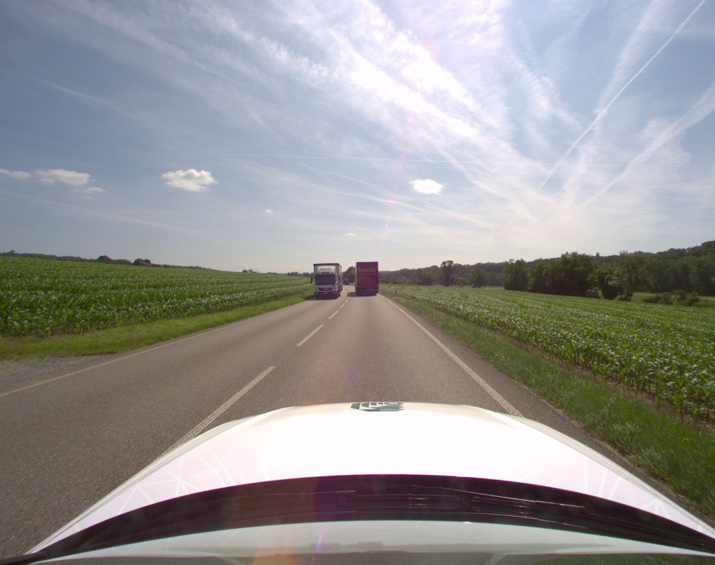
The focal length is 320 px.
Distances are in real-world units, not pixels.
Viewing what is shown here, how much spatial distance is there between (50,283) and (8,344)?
18.0 metres

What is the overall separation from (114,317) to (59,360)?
20.3ft

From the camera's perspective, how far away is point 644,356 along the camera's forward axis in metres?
7.74

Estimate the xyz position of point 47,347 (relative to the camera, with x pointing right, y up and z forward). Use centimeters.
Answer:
(-757, -158, 820)

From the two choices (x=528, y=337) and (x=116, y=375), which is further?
(x=528, y=337)

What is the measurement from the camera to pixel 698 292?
60.0 meters

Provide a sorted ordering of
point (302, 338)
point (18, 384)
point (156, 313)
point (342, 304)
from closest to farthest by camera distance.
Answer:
point (18, 384), point (302, 338), point (156, 313), point (342, 304)

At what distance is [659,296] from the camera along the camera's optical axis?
69.7 metres

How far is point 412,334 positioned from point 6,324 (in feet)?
40.8

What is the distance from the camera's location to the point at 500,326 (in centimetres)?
1437

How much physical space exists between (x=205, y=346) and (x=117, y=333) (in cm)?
404

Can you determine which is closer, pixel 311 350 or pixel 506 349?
pixel 506 349

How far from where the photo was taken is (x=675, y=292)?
64.5 metres

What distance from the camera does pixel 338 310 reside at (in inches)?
717

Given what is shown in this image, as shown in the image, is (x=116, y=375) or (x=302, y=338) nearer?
(x=116, y=375)

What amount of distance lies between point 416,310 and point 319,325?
618 centimetres

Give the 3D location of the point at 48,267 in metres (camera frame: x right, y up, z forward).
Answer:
(-32.20, 1.57, 34.97)

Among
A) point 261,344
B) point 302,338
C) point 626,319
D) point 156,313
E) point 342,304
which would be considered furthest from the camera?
point 342,304

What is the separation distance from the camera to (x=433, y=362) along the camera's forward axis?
19.4 feet

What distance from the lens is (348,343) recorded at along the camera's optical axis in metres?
7.97

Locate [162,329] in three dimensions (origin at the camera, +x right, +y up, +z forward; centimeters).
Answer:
(-644, -152, 1092)

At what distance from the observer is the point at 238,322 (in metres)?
13.6

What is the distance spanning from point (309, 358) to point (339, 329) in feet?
13.1
